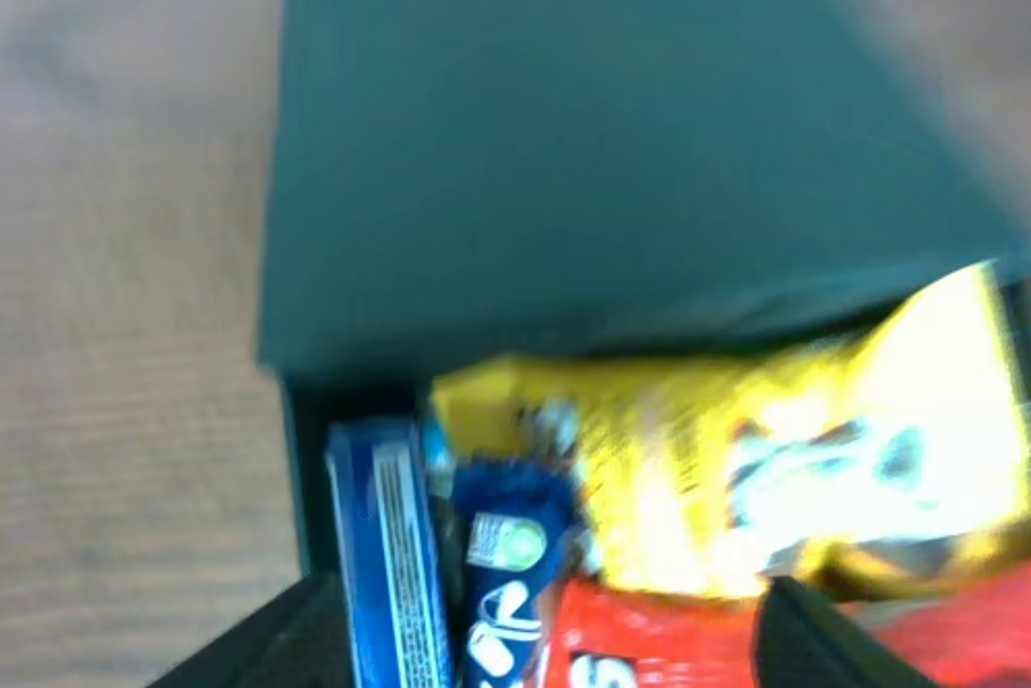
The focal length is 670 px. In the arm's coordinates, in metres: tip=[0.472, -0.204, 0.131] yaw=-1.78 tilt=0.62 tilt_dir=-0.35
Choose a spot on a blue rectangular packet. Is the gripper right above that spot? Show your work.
Blue rectangular packet: pixel (372, 453)
Where the gripper would land: (513, 555)
Gap right in the image ≈ -0.035 m
Gap up in the image ≈ 0.024 m
Image right, in the arm's axes = (cos(yaw), sin(yaw)) = (cos(-1.78), sin(-1.78)) = (-0.208, -0.978)
Image up, in the arm's axes = (-sin(yaw), cos(yaw)) = (0.978, -0.208)
Move = gap right × image right + gap up × image up = -0.035 × (-0.208, -0.978) + 0.024 × (0.978, -0.208) = (0.031, 0.029) m
New position = tip + move = (0.472, -0.204) + (0.031, 0.029) = (0.503, -0.175) m
Distance to move = √(0.031² + 0.029²) = 0.042 m
Lined up (within 0.02 m)? 0.042 ≥ 0.02, so no
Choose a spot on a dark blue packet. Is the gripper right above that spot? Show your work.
Dark blue packet: pixel (511, 496)
Where the gripper would land: (513, 555)
Gap right in the image ≈ -0.001 m
Gap up in the image ≈ 0.014 m
Image right, in the arm's axes = (cos(yaw), sin(yaw)) = (cos(-1.78), sin(-1.78)) = (-0.208, -0.978)
Image up, in the arm's axes = (-sin(yaw), cos(yaw)) = (0.978, -0.208)
Move = gap right × image right + gap up × image up = -0.001 × (-0.208, -0.978) + 0.014 × (0.978, -0.208) = (0.014, -0.002) m
New position = tip + move = (0.472, -0.204) + (0.014, -0.002) = (0.486, -0.206) m
Distance to move = √(0.014² + (-0.002)²) = 0.014 m
Lined up (within 0.02 m)? 0.014 < 0.02, so yes
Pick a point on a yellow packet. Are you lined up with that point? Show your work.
Yellow packet: pixel (755, 463)
Where the gripper would land: (513, 555)
Gap right in the image ≈ 0.064 m
Gap up in the image ≈ 0.023 m
Image right, in the arm's axes = (cos(yaw), sin(yaw)) = (cos(-1.78), sin(-1.78)) = (-0.208, -0.978)
Image up, in the arm's axes = (-sin(yaw), cos(yaw)) = (0.978, -0.208)
Move = gap right × image right + gap up × image up = 0.064 × (-0.208, -0.978) + 0.023 × (0.978, -0.208) = (0.009, -0.067) m
New position = tip + move = (0.472, -0.204) + (0.009, -0.067) = (0.481, -0.271) m
Distance to move = √(0.009² + (-0.067)²) = 0.068 m
Lined up (within 0.02 m)? 0.068 ≥ 0.02, so no
